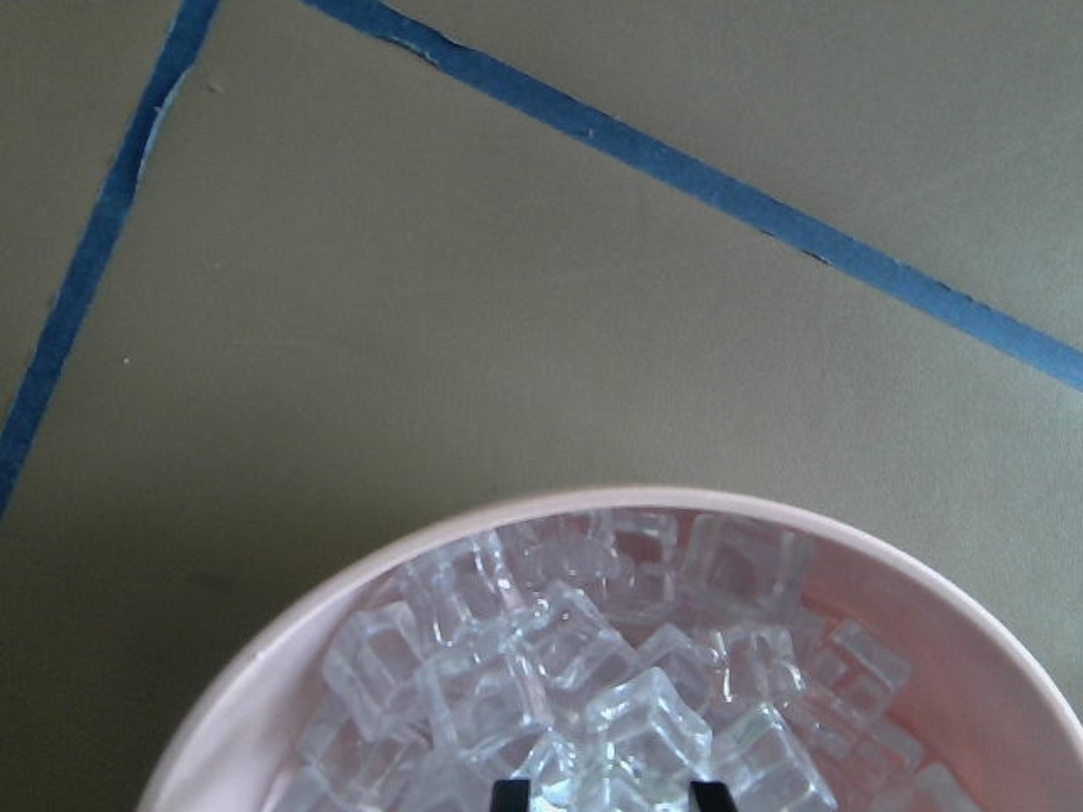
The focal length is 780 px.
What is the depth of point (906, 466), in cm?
24.3
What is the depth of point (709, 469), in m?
0.241
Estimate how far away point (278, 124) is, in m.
0.226
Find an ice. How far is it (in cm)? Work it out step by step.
Position in the image: (374, 655)
Endpoints: (360, 613), (390, 732)
Apparent span = √((390 - 360)² + (732 - 613)²) = 123 px
True span ≈ 3.1 cm
Depth = focal length · true span / apparent span = 780 · 3.1 / 123 = 19.7 cm
